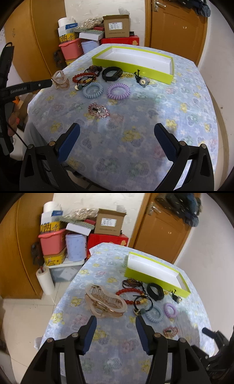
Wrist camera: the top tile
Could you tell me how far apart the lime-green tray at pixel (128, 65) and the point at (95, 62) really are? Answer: 13.0 cm.
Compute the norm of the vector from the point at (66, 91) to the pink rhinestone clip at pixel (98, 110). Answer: 13.4 cm.
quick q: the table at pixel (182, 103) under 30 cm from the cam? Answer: Yes.
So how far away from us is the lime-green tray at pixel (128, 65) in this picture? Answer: 25.0 cm.
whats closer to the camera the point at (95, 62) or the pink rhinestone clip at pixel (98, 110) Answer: The pink rhinestone clip at pixel (98, 110).
